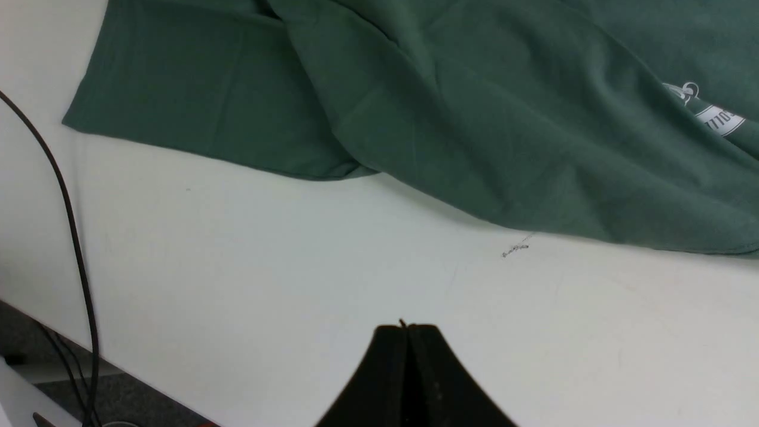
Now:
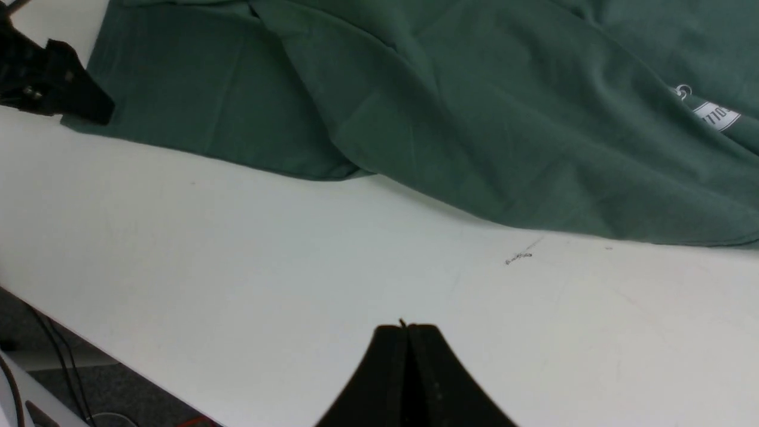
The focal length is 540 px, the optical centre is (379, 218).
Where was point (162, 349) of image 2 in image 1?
[165, 357]
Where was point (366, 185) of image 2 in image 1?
[366, 185]
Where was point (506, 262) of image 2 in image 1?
[504, 255]
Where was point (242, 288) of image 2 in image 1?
[242, 293]
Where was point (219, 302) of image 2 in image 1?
[220, 308]
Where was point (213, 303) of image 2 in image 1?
[214, 309]
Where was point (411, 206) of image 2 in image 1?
[407, 204]
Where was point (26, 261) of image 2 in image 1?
[28, 275]
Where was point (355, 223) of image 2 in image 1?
[352, 223]
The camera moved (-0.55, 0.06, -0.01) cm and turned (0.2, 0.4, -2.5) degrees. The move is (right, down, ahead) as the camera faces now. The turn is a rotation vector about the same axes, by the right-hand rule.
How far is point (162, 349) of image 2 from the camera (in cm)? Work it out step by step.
Same point in image 1: (165, 357)
Lens distortion: small
Without the rotation = (165, 357) rotated by (-0.2, -0.4, 2.5) degrees = (155, 350)
Shift in x = 155 - 162 = -7 px, too small to triangulate
Depth: about 41.8 cm
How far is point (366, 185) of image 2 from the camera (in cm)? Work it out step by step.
Same point in image 1: (366, 185)
Lens distortion: small
Without the rotation = (366, 185) rotated by (-0.2, -0.4, 2.5) degrees = (364, 186)
Shift in x = 364 - 366 = -2 px, too small to triangulate
Depth: about 38.4 cm
